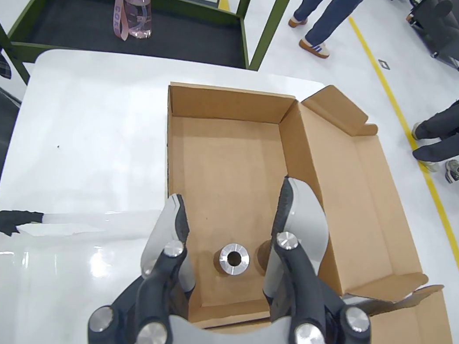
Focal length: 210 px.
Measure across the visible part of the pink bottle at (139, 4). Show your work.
True size ≈ 7.3 cm
Opposite edges: (124, 5), (150, 4)
Apparent size = √((150 - 124)² + (5 - 4)²) = 26 px
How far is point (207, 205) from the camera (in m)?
0.324
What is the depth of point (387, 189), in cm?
43.4
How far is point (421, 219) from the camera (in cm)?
127.4
